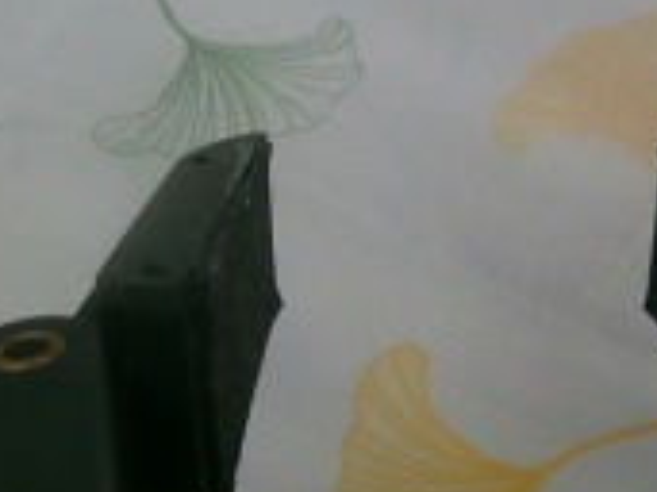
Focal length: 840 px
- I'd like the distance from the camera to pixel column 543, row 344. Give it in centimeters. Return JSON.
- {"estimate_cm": 14.0}
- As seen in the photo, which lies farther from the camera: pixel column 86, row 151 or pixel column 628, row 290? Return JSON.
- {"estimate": "pixel column 86, row 151"}
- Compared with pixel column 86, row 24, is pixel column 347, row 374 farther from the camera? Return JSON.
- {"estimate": false}
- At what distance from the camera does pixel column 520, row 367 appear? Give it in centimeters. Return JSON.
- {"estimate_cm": 14.0}
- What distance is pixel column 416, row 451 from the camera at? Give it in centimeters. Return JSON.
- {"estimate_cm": 14.0}
